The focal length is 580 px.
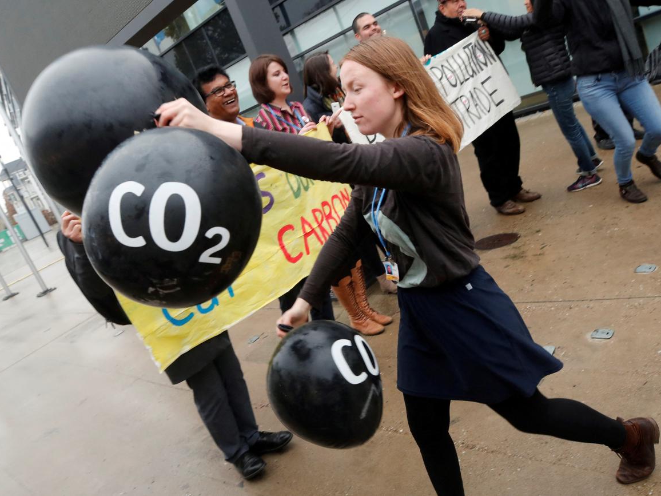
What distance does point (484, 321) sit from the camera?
6.44ft

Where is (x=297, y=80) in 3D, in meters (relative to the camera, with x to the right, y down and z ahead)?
(-0.47, -2.36, 8.21)

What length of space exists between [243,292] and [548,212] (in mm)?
3072

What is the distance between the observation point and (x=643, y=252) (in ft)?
12.8

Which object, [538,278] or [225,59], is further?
[225,59]

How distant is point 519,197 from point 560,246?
4.05 ft

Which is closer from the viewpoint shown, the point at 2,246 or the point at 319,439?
the point at 319,439

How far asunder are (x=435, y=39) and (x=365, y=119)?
3.90 metres

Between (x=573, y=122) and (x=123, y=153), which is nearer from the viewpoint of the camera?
(x=123, y=153)

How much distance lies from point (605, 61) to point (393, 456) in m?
3.30

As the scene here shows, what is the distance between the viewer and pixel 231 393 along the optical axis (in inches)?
130

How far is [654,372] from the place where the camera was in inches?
110

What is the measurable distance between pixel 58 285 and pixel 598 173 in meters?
11.8

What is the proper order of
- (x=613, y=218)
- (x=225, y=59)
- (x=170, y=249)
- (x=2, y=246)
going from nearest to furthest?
(x=170, y=249) < (x=613, y=218) < (x=225, y=59) < (x=2, y=246)

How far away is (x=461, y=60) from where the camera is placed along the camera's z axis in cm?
532

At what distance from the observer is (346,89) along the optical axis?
201 centimetres

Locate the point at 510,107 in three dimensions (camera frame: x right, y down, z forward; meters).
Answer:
(1.69, -1.31, 5.40)

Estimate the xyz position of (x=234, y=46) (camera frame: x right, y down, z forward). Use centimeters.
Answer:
(-190, -401, 1157)

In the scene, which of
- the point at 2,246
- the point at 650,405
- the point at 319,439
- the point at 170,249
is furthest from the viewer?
the point at 2,246

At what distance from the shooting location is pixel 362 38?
514 centimetres

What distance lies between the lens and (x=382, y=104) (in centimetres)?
195

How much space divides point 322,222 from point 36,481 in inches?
110

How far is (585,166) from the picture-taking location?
17.4 feet
